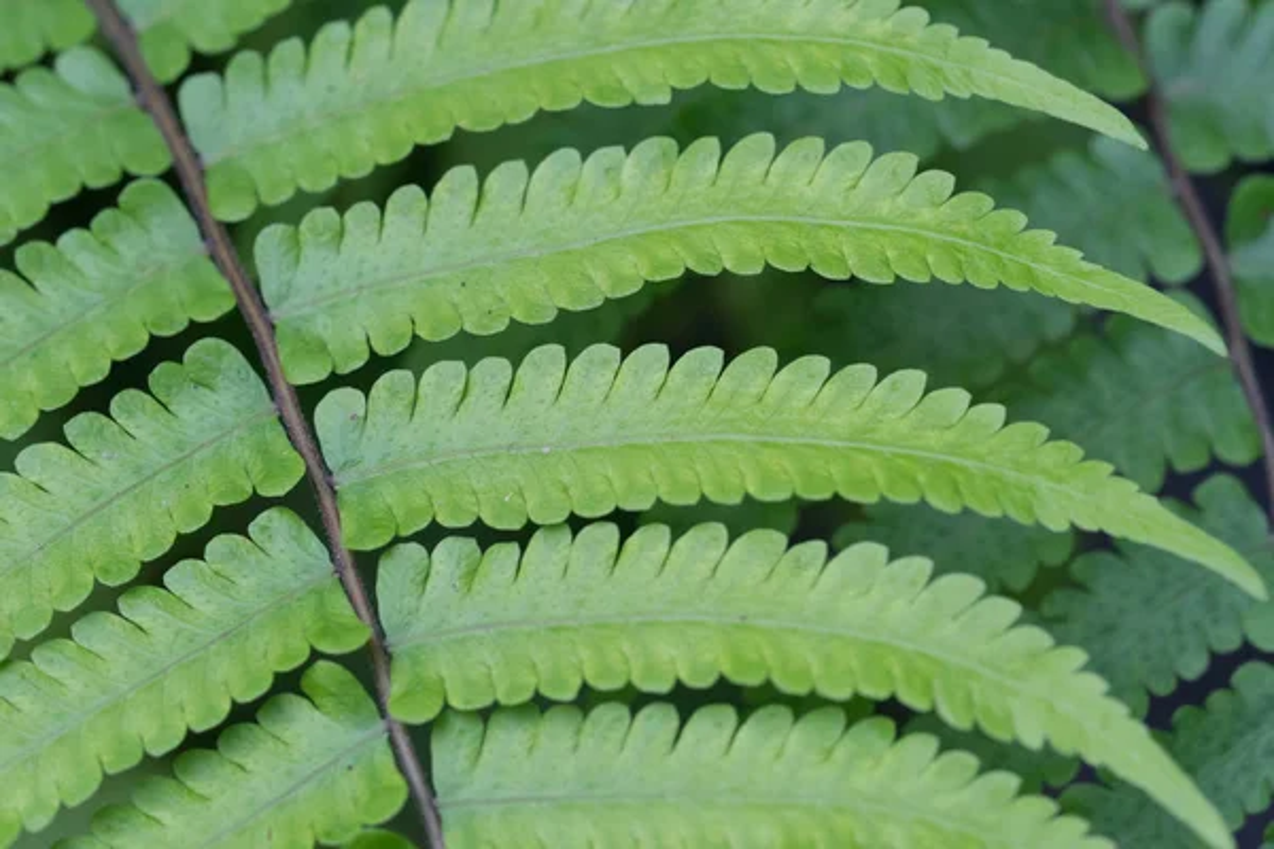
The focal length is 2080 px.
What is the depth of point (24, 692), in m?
0.205
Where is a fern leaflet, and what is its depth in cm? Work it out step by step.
Position in the image: (648, 238)
Opposite edges: (257, 264), (1192, 315)
Size in pixels = sqrt((1192 - 257)^2 + (315 - 264)^2) = 936 px
Real size: about 9.8 cm
Depth = focal length * real size / size in pixels = 2080 * 9.8 / 936 = 21.8 cm
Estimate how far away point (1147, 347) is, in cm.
26.0
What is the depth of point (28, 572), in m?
0.210
